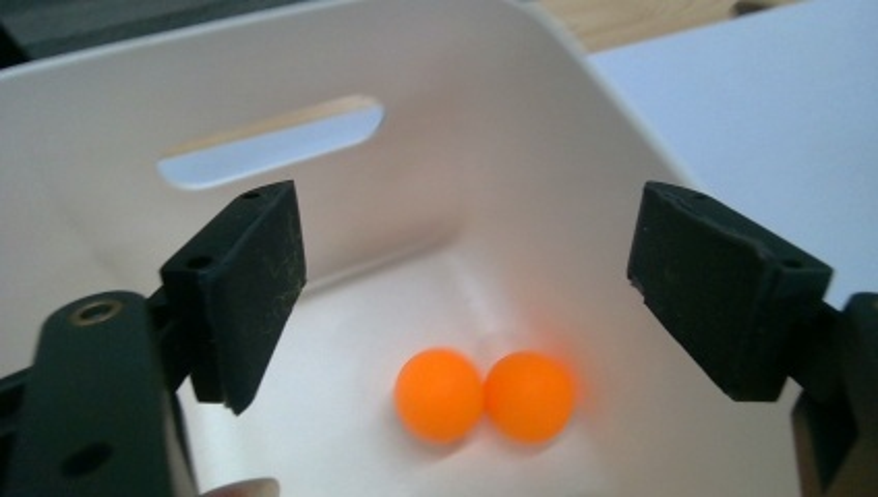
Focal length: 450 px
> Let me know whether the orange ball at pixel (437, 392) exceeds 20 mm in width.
yes
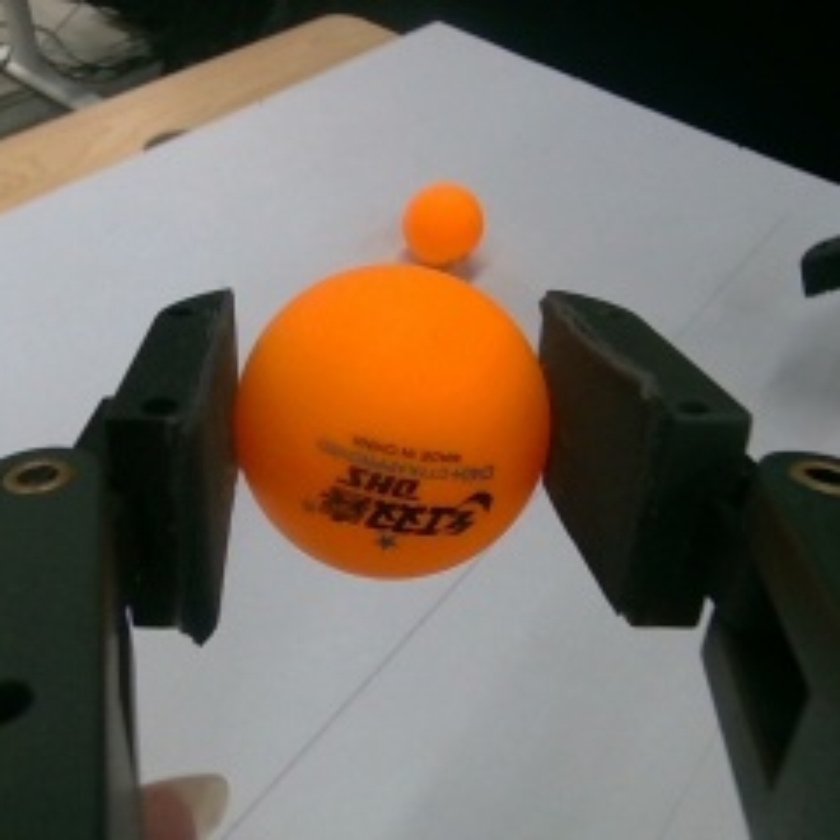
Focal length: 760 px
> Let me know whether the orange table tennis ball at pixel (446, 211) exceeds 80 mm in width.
no
